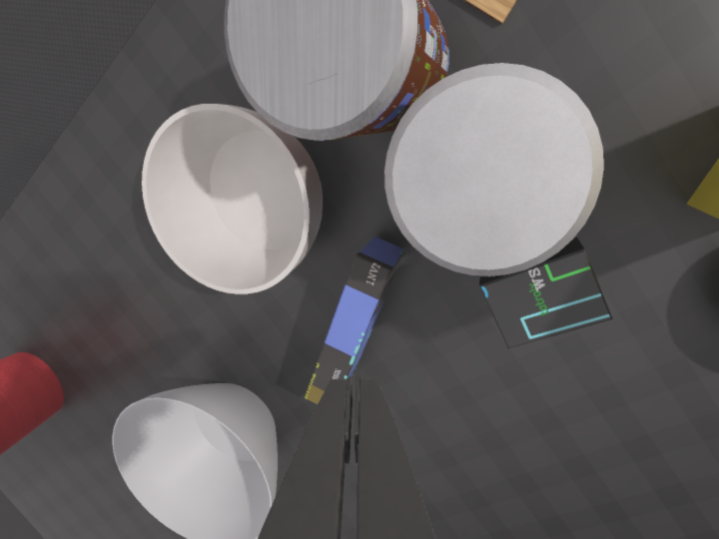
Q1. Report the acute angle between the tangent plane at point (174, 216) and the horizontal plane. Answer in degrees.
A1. 81 deg

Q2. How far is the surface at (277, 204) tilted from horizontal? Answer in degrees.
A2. 0 deg

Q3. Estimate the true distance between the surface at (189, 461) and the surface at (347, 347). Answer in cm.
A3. 22.1cm

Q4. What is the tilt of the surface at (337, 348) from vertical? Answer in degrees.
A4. 90 deg

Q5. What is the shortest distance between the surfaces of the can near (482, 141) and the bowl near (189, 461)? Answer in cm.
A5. 19.8cm

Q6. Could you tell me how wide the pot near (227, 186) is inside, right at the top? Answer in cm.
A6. 10.6cm

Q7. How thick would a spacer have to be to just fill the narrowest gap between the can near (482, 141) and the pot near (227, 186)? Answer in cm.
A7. 5.8cm

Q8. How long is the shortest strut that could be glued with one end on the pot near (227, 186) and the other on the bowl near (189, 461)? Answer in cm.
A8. 8.7cm

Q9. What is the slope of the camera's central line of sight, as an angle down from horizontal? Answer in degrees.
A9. 64 deg

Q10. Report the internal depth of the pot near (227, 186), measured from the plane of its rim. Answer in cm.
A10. 4.7cm

